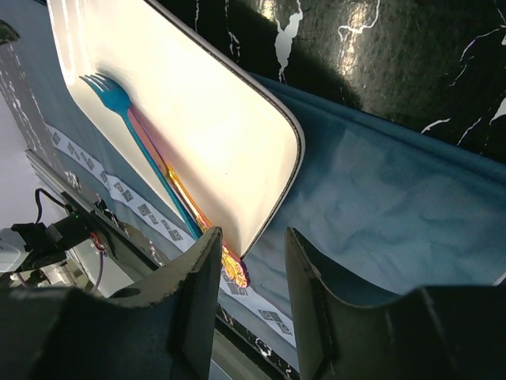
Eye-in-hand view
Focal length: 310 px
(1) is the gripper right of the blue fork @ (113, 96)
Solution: Yes
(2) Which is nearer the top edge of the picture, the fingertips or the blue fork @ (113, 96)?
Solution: The blue fork @ (113, 96)
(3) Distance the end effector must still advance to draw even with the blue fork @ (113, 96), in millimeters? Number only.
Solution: 148
